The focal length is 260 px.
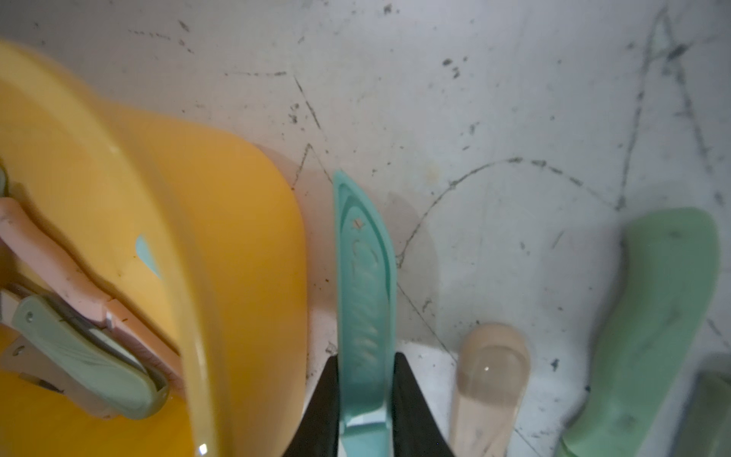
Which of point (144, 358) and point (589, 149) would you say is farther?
point (144, 358)

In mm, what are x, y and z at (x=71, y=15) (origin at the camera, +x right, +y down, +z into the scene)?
(-132, -89, 116)

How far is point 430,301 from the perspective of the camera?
0.101 metres

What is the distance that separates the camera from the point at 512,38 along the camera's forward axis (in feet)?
0.252

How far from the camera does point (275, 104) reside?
10.0 centimetres

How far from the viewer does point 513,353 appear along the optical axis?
0.086 metres

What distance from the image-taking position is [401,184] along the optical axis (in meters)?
0.094

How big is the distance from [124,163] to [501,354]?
10.9 centimetres

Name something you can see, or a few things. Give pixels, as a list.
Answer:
- teal fruit knife (363, 276)

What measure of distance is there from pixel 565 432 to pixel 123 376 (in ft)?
0.650

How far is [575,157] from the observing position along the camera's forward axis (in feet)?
0.259

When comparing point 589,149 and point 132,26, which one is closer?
point 589,149

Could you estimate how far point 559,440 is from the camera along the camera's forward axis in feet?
0.322

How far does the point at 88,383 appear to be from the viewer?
0.133m

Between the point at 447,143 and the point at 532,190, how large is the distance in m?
0.031

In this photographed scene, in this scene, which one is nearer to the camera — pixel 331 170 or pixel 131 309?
pixel 331 170

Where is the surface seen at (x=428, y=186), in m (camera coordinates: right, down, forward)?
(0.024, -0.013, 0.092)

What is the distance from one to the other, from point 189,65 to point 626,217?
0.167 meters
